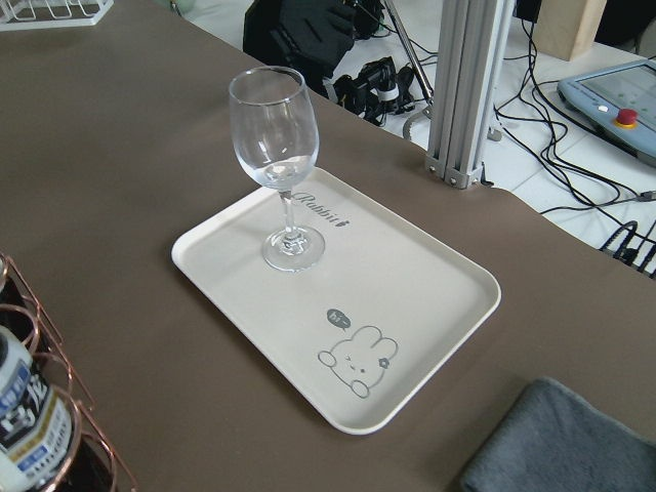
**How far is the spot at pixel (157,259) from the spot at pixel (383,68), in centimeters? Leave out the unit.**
49.1

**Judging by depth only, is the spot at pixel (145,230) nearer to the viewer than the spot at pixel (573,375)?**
no

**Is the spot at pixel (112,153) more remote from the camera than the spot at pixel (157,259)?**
yes

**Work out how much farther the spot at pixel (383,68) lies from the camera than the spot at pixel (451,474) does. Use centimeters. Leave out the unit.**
42.6

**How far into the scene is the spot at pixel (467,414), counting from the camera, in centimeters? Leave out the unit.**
39.2

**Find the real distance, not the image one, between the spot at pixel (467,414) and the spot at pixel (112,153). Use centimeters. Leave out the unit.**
58.7

